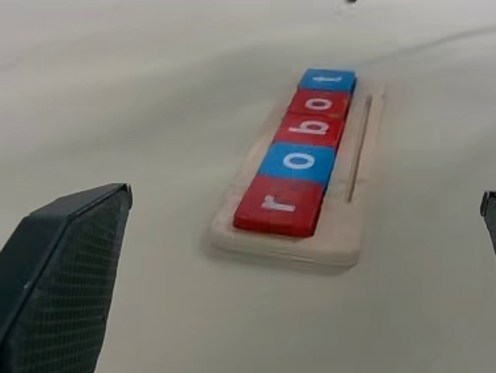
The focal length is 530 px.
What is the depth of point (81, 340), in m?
0.08
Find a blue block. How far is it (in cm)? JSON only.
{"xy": [295, 162], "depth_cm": 26.3}
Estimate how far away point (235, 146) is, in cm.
30.2
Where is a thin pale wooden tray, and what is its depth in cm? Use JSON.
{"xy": [333, 246], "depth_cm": 21.8}
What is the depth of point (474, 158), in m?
0.28
